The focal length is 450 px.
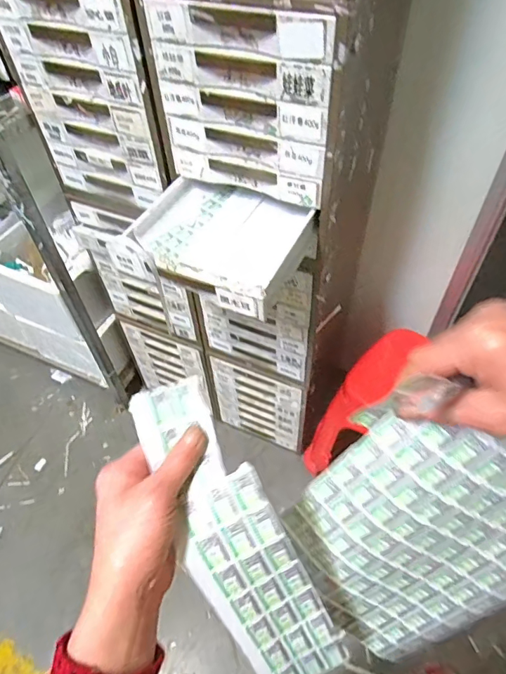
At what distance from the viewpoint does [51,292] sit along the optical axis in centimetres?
117.7

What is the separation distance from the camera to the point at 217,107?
664mm

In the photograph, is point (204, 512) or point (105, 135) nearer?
point (204, 512)

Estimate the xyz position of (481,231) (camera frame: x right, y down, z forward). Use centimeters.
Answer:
(49.9, -23.1, 98.4)

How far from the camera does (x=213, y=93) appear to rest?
0.645 metres

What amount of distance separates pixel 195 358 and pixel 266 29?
2.753 ft

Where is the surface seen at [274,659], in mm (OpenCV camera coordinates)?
(17, 250, 349)

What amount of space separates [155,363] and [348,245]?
659 mm

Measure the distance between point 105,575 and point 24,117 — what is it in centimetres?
85.7

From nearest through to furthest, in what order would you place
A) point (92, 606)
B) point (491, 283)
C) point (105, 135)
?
point (92, 606) → point (105, 135) → point (491, 283)

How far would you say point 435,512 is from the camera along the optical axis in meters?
0.326

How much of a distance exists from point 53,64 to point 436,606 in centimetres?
90.8

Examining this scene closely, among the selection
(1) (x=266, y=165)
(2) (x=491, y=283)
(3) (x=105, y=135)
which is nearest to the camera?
(1) (x=266, y=165)

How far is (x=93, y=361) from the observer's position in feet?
4.372

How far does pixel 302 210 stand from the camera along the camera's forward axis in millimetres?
728

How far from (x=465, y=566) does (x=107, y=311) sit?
1.145m

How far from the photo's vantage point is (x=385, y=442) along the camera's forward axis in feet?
1.057

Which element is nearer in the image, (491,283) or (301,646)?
(301,646)

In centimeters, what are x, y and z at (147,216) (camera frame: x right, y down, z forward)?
(-17.2, -19.7, 73.7)

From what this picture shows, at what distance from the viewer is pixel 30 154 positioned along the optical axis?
3.773 feet

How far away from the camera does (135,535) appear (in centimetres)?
29.3

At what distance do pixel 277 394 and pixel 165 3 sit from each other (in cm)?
84.4

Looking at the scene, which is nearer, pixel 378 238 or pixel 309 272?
pixel 309 272
